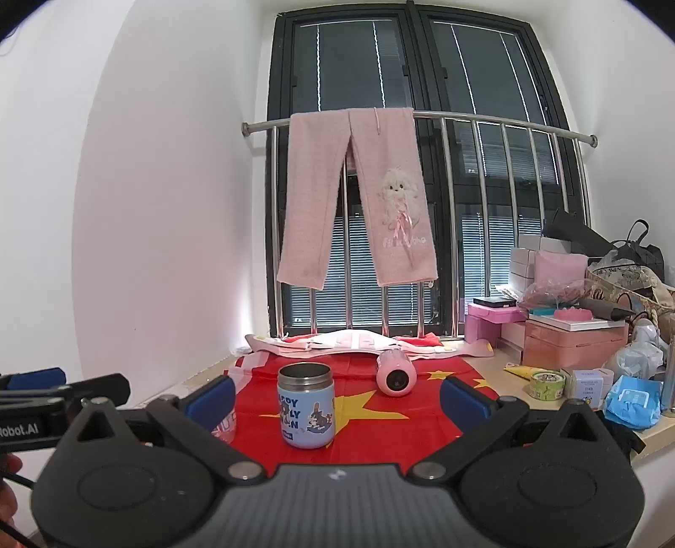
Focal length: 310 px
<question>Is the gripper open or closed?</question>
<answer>It's open.</answer>
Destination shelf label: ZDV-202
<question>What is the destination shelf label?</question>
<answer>The destination shelf label is ZDV-202.</answer>
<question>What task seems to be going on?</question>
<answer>Possibly reaching for a blue cup.</answer>
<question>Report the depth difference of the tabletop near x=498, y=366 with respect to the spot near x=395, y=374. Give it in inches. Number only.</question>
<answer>6.0</answer>
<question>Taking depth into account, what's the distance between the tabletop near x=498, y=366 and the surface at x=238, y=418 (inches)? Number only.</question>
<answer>25.8</answer>
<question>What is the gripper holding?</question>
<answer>The gripper isn't holding anything.</answer>
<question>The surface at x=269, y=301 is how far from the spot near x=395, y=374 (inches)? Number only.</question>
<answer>30.8</answer>
